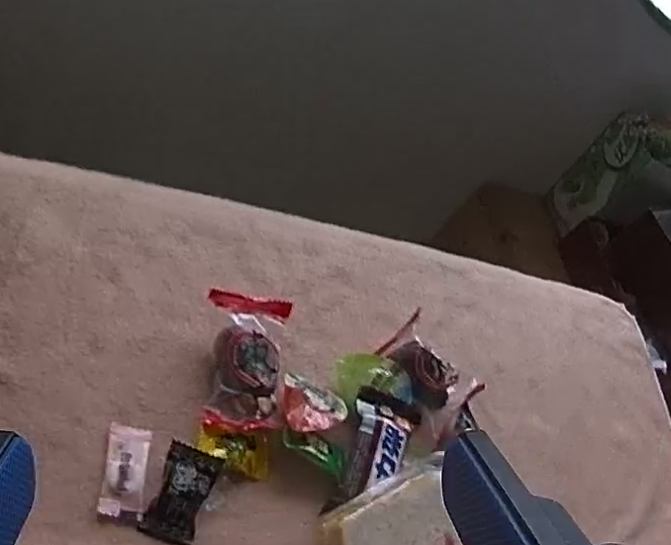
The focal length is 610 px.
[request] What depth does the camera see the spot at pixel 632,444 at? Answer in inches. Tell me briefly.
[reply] It's roughly 18.3 inches from the lens.
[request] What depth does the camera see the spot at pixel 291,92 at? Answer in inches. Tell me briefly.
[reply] It's roughly 33.3 inches from the lens.
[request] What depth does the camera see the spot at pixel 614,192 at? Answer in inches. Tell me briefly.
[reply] It's roughly 37.4 inches from the lens.
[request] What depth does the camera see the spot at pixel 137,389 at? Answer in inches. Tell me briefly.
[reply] It's roughly 12.1 inches from the lens.
